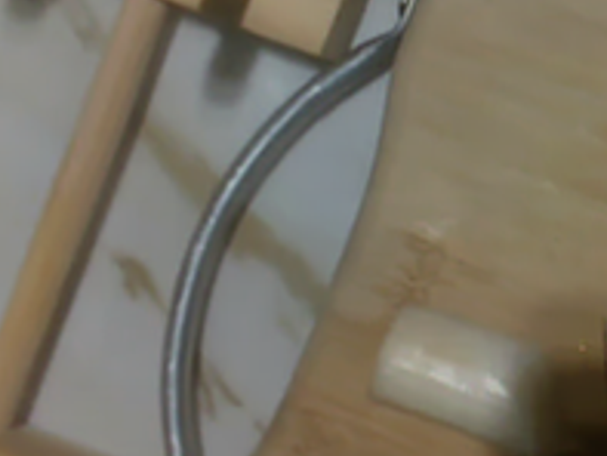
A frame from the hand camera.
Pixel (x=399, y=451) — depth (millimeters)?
The depth of pixel (x=399, y=451) is 277 millimeters.
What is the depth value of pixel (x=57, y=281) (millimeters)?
Relative to the camera, pixel (x=57, y=281) sits at a depth of 300 millimeters.
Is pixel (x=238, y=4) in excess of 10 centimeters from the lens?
Yes
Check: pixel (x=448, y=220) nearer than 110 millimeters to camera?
No
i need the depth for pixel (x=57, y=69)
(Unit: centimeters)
The estimated depth of pixel (x=57, y=69) from the camera is 30.6 centimeters.
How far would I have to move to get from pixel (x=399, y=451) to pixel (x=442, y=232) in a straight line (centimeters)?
From pixel (x=399, y=451) to pixel (x=442, y=232) it is 4.4 centimeters.
